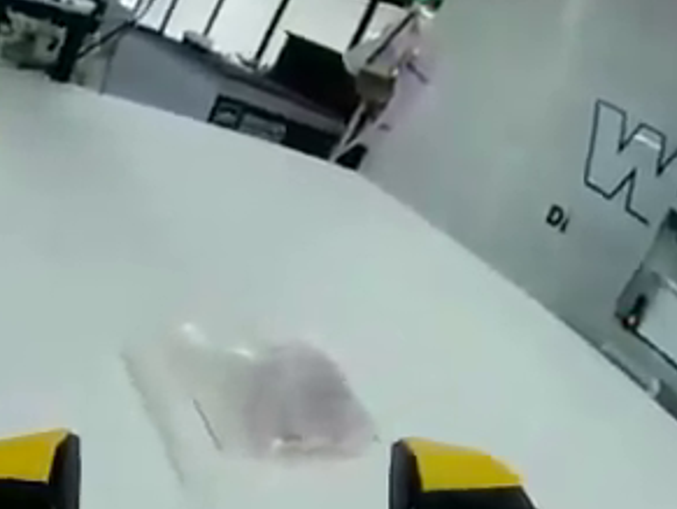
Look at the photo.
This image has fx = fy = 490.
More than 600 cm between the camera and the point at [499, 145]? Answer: No
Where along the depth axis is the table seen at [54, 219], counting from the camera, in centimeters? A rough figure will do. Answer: 31 cm
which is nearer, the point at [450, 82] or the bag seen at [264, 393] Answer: The bag seen at [264, 393]
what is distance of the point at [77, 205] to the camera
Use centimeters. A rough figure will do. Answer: 35 cm
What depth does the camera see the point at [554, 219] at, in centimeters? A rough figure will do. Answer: 266 cm
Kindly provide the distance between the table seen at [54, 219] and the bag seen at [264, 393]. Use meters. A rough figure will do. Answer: 0.20 m
